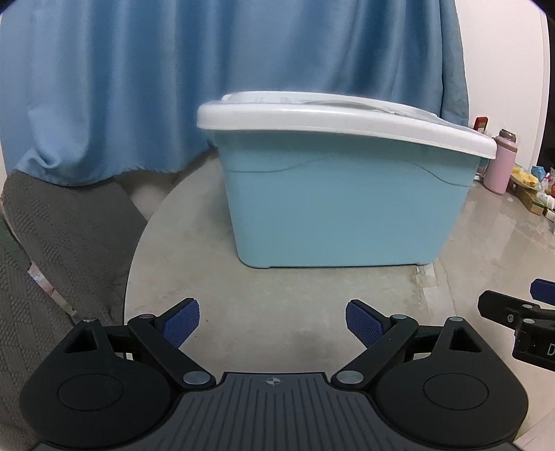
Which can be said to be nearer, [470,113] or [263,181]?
[263,181]

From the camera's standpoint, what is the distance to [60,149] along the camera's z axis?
0.484 m

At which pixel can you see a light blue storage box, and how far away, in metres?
(340, 212), 0.252 metres

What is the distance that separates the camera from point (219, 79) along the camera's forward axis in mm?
592

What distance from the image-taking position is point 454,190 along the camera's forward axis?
0.232 meters

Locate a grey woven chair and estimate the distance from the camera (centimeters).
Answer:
(52, 243), 47.5 centimeters

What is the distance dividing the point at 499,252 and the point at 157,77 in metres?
0.872

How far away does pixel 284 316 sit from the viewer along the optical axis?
0.852 feet

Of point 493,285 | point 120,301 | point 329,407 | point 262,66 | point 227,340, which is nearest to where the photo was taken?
point 329,407

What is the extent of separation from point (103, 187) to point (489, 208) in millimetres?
1107

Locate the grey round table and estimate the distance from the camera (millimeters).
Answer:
(278, 295), 281 millimeters

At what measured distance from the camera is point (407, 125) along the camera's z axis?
0.592 ft

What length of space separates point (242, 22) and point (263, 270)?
0.602 metres

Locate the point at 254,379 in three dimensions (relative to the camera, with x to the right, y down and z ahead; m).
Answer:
(-0.006, 0.035, 0.060)

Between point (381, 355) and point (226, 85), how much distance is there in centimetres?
70.4

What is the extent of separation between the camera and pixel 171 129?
64.0 cm

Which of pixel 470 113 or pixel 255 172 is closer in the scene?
pixel 255 172

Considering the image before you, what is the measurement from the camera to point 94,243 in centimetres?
62.4

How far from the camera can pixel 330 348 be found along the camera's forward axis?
0.228m

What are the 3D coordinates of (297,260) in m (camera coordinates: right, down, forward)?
(0.024, 0.022, 0.296)

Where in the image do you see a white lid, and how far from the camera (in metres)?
(343, 120), 0.180 metres
